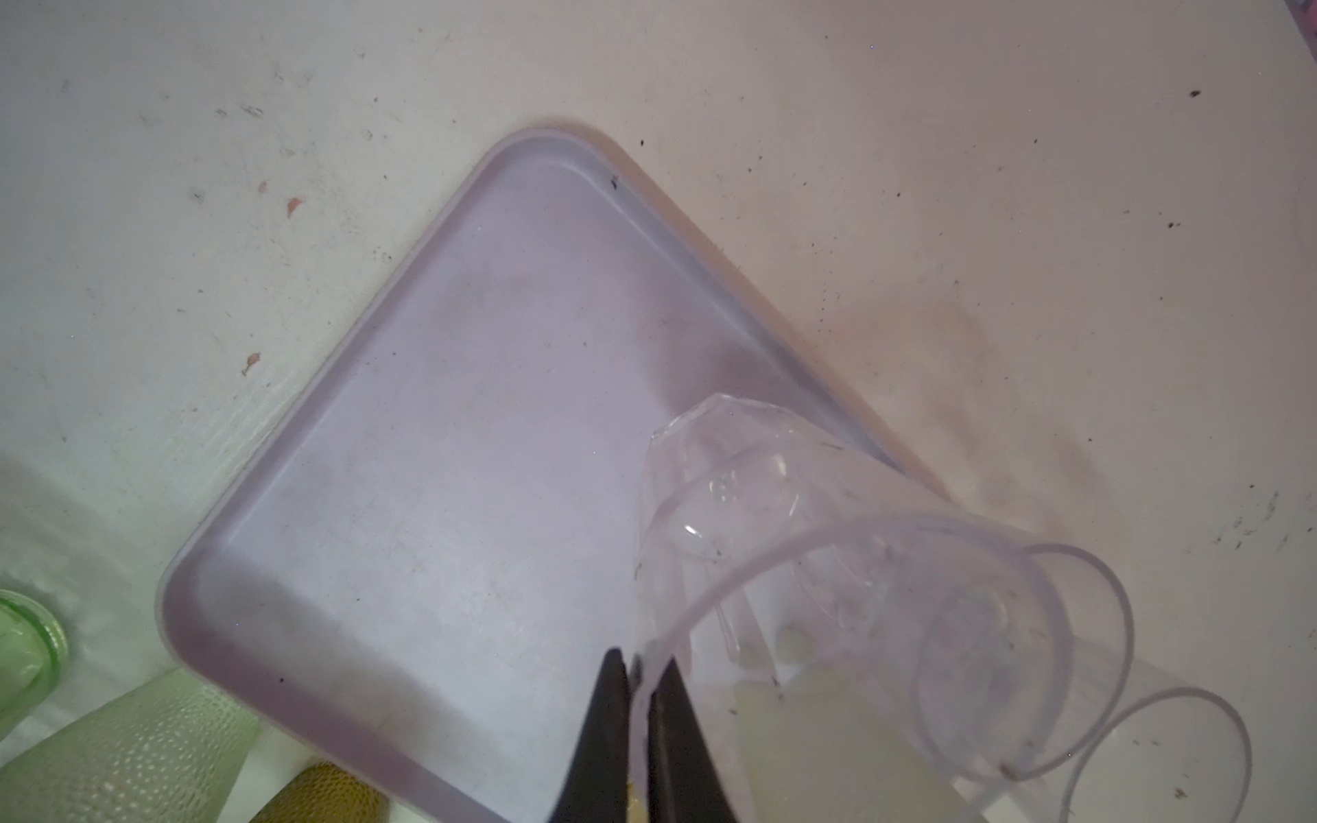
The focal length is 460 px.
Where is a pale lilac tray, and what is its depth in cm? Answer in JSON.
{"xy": [464, 463], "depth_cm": 20.7}
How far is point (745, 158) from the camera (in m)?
0.208
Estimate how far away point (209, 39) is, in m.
0.175
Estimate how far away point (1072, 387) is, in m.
0.249
